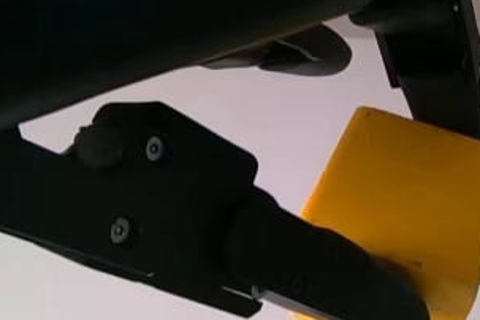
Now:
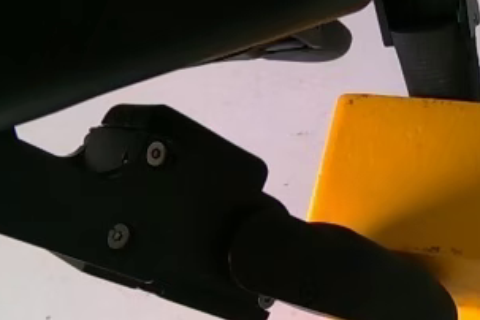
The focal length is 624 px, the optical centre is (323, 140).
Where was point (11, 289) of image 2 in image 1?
out of view
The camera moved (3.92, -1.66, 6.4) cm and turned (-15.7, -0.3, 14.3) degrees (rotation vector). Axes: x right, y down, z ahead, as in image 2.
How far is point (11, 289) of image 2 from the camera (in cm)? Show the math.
Same point in image 1: out of view, so can't triangulate
Estimated depth ≈ 24.8 cm
